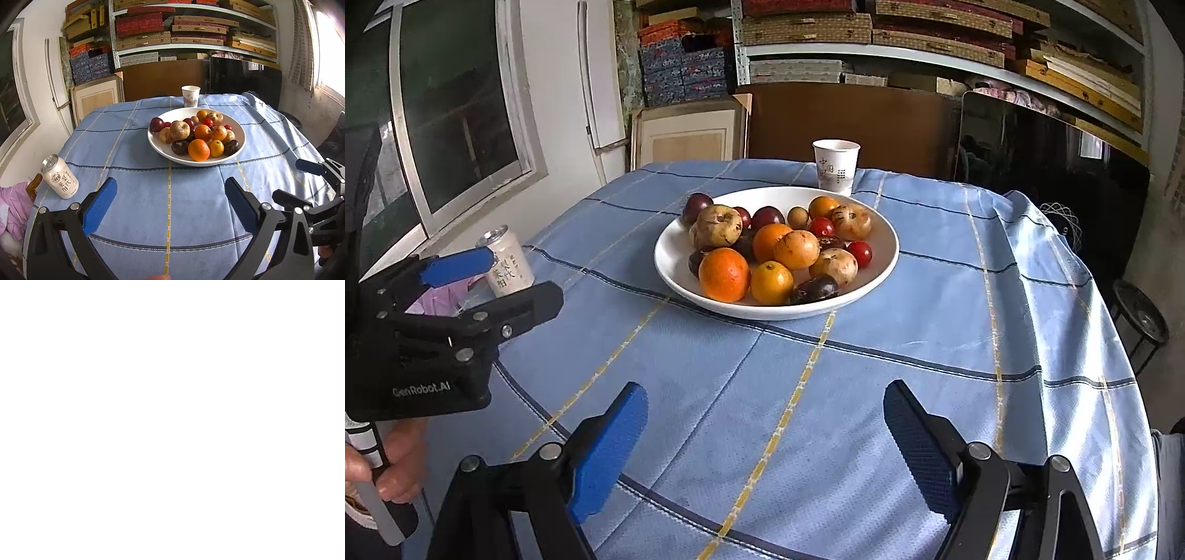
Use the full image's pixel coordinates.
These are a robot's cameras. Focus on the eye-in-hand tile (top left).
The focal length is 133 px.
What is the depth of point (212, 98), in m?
0.588
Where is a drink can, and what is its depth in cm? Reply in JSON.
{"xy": [60, 177], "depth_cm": 18.6}
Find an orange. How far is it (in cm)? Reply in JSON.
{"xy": [198, 150], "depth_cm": 25.4}
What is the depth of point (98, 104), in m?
1.206
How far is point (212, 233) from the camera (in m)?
0.166
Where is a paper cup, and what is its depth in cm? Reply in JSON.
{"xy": [190, 96], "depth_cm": 47.7}
